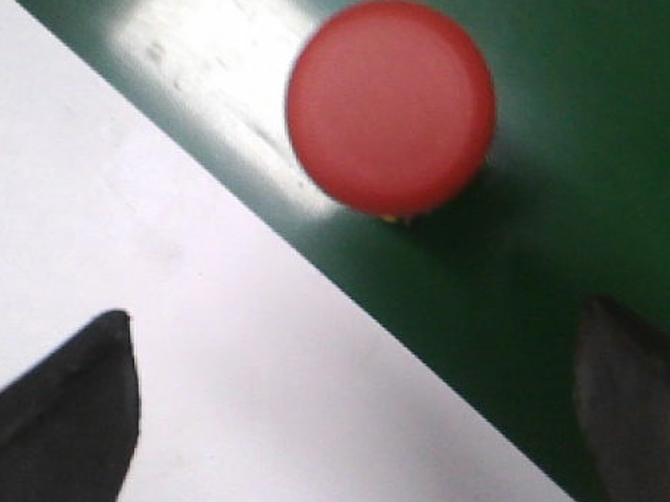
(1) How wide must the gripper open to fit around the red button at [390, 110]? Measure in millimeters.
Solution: around 29 mm
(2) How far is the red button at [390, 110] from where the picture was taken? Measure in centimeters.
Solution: around 9.6 cm
